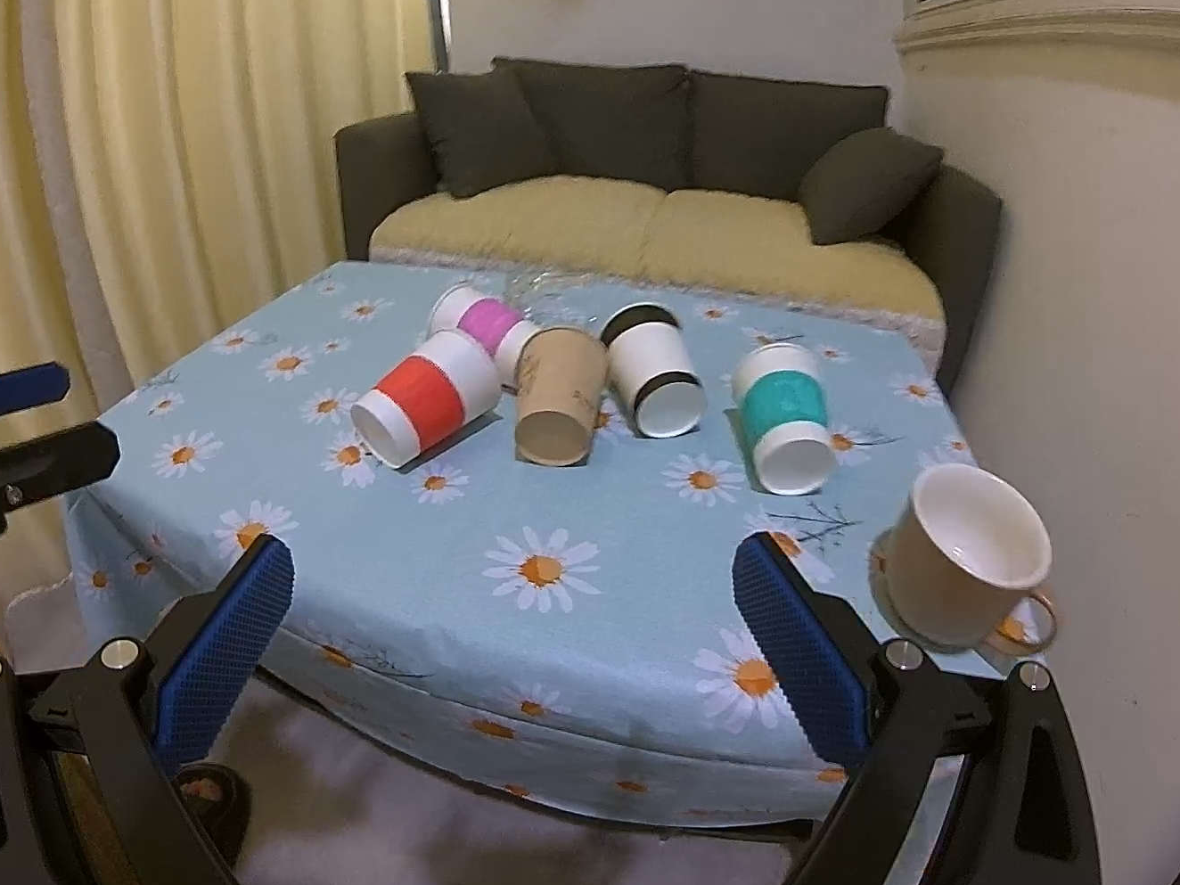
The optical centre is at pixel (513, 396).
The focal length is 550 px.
Input: in camera coordinates (x right, y down, z forward), what is the position of the brown paper cup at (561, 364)? use centimetres.
Output: (3.7, -1.9, 38.0)
Input: Could you estimate the x, y, z coordinates of the beige mug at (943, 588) relative to the camera? I'd like them in centimetres, and the axes are x right, y down, z forward.
Output: (21.4, 9.7, 19.2)
